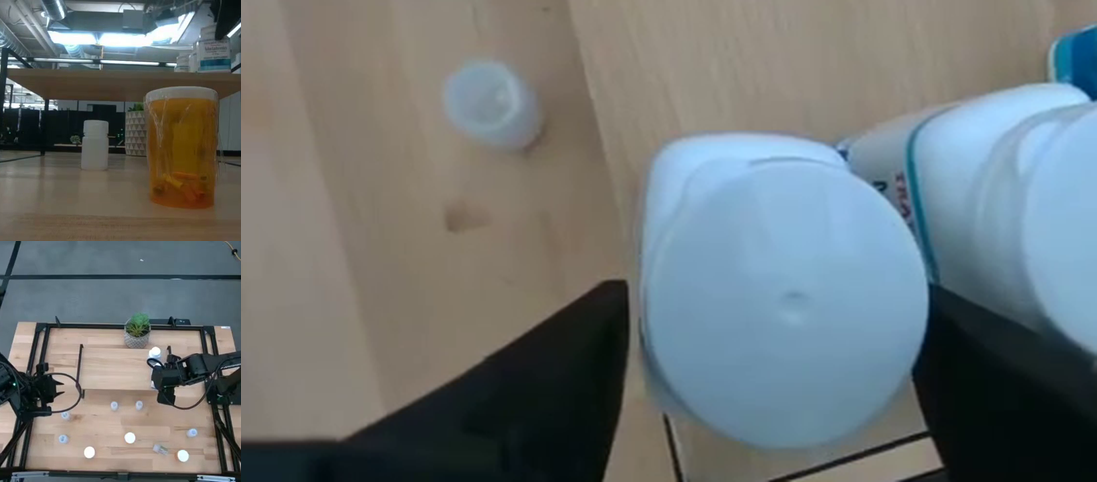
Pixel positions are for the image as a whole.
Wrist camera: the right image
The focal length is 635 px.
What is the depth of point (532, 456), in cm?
6.3
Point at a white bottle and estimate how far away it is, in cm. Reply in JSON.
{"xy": [781, 313], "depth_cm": 8.4}
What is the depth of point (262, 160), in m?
0.284
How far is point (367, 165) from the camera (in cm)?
29.1
